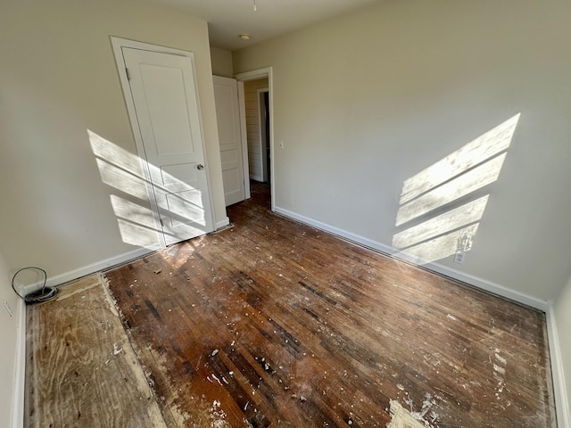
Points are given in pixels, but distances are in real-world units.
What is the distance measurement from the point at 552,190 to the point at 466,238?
67cm

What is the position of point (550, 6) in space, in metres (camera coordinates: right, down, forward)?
(1.71, -1.33, 1.51)

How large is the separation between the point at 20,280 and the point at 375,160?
3.49 m

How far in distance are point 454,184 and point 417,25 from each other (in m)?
1.41

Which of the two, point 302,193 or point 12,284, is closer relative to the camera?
point 12,284

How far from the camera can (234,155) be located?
159 inches

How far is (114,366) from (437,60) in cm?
331

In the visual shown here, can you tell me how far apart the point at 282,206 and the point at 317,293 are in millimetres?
1960

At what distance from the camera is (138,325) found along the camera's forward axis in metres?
1.80

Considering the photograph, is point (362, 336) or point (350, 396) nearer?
point (350, 396)

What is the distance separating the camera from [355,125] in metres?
2.64

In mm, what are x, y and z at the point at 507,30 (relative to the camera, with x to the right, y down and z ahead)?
(1569, -1298, 1667)

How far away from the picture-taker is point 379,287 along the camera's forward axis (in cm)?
223

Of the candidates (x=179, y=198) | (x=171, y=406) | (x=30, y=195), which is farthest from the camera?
(x=179, y=198)

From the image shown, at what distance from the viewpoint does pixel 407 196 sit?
2459mm

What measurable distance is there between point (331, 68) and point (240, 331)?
281 cm

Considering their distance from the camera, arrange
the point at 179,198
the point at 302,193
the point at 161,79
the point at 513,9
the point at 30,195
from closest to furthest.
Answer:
the point at 513,9, the point at 30,195, the point at 161,79, the point at 179,198, the point at 302,193

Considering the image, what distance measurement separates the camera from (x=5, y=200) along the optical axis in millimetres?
1842

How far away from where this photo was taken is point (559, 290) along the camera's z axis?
185 centimetres

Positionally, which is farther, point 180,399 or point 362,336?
point 362,336

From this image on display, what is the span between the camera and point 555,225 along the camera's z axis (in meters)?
1.78

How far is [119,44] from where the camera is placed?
6.84 feet

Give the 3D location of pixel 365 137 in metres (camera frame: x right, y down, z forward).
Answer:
(0.88, -0.84, 2.59)
